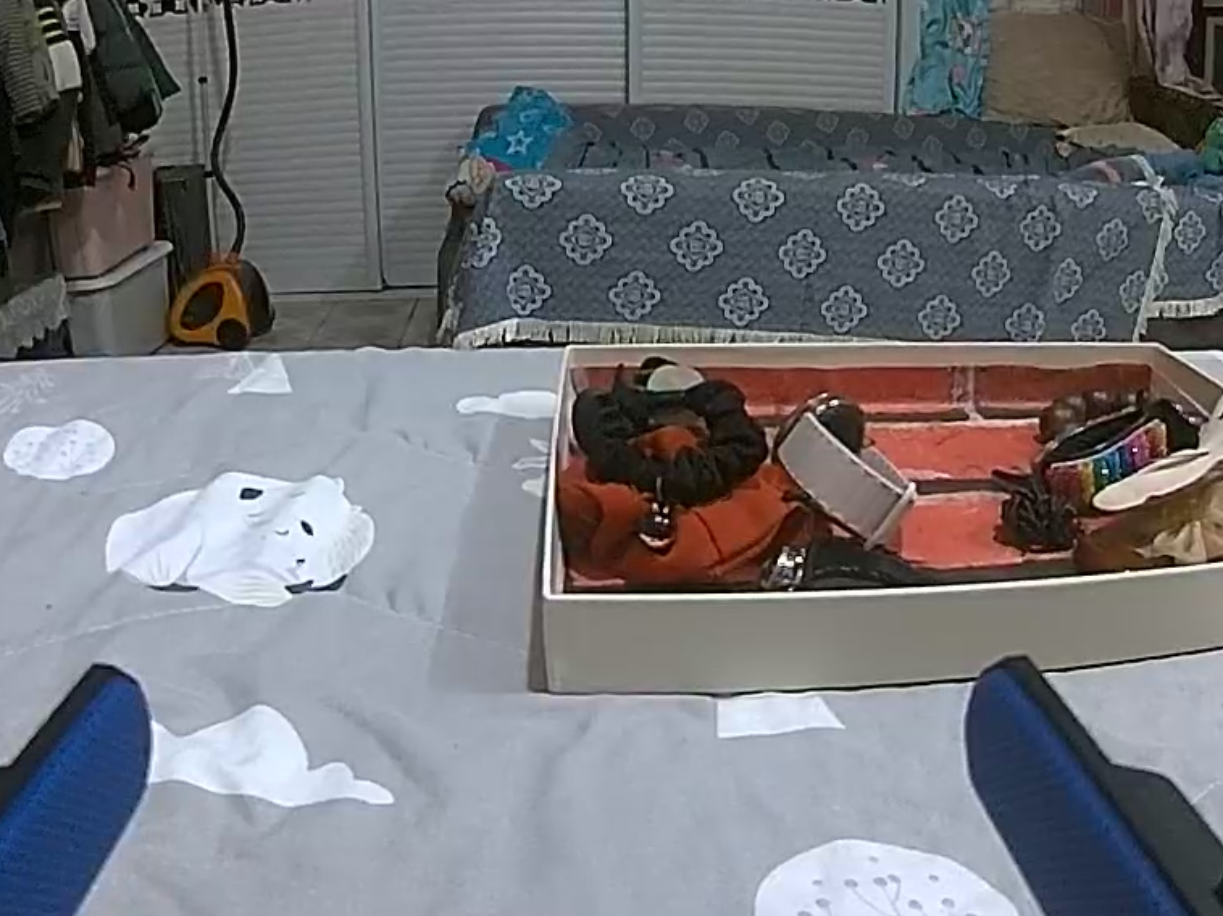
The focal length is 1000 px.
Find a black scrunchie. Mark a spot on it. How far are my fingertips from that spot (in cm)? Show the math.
Where the fingertips would meet: at (549, 633), depth ≈ 13.1 cm
Black scrunchie: at (609, 418), depth ≈ 35.3 cm
Ahead = object depth − fingertip depth = 35.3 − 13.1 = 22.2 cm
Right of the fingertips ≈ 2.1 cm
Down from the fingertips ≈ -1.9 cm
Distance = √(ahead² + right² + down²) = √(22.2² + 2.1² + (-1.9)²) = 22.4 cm
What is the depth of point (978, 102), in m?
3.408
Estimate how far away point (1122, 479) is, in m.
0.339
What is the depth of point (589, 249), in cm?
157.1
